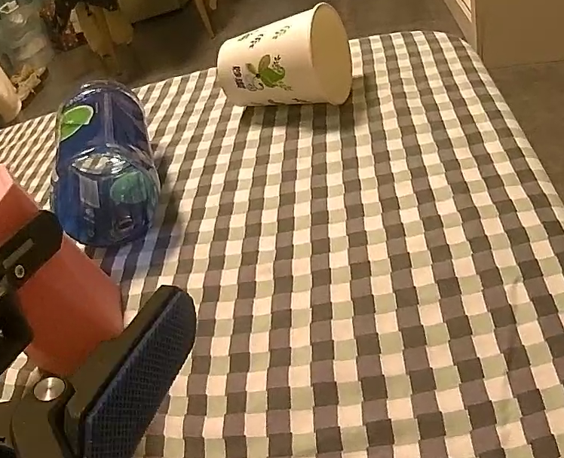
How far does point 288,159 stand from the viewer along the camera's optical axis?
29.2cm

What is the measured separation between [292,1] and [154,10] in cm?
80.7

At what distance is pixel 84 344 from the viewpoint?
0.699ft

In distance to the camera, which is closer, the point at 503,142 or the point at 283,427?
the point at 283,427

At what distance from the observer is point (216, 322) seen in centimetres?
22.0

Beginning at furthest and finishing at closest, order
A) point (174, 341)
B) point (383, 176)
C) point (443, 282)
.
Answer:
point (383, 176) > point (443, 282) > point (174, 341)

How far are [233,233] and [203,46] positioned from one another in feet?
6.098

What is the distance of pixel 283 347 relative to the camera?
20.0cm

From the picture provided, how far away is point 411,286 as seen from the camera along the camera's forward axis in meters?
0.201

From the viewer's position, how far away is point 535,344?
16.2cm

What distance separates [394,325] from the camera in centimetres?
19.0

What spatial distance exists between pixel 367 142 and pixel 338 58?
0.072m

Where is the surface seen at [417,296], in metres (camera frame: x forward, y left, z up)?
(0.196, -0.058, -0.030)

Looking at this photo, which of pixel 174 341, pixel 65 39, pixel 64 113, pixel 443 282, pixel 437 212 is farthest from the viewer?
pixel 65 39

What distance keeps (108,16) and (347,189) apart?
1.941 m

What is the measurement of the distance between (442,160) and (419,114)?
50 millimetres

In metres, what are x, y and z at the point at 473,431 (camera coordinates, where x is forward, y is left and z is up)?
(0.148, -0.065, -0.077)

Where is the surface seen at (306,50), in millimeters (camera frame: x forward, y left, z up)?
(274, -13, 110)

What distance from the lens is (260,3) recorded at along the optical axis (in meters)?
2.120

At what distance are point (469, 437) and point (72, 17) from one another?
236.3 cm

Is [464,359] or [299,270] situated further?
[299,270]

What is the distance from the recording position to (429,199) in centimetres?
23.4

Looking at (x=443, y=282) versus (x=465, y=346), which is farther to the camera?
(x=443, y=282)
